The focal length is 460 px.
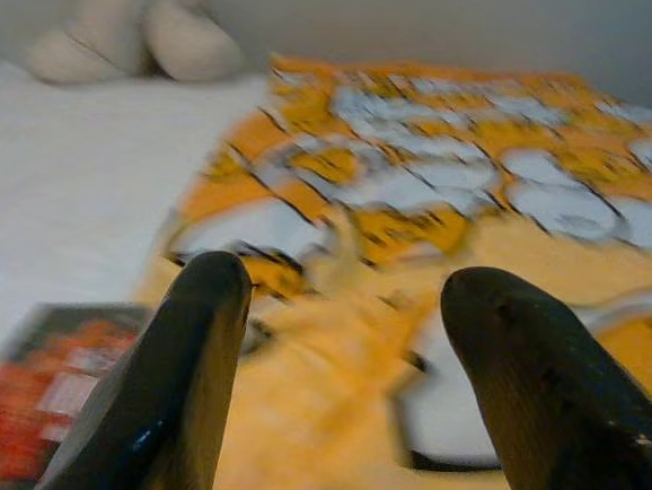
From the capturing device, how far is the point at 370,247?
16.25 inches

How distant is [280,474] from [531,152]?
606 millimetres

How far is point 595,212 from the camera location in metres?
0.491

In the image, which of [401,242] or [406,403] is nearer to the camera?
[406,403]

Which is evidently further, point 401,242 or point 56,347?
point 401,242

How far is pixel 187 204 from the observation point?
47.5 centimetres

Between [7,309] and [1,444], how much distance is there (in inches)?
5.55

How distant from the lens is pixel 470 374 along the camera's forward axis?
0.094 m

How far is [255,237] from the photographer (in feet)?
1.346

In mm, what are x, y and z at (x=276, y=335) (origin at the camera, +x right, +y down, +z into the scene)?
(-30, 55, 278)

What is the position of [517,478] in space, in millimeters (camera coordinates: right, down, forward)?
(32, 39, 77)

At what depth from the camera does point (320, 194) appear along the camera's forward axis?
50.1 centimetres

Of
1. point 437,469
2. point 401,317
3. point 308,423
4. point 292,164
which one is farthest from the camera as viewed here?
point 292,164

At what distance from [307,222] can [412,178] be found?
0.179 m

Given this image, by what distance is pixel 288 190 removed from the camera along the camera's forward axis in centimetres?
50.2

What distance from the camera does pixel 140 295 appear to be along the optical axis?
1.139 feet

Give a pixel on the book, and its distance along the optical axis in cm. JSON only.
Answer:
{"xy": [43, 418], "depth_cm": 23.8}

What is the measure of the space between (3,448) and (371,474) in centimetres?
18.7
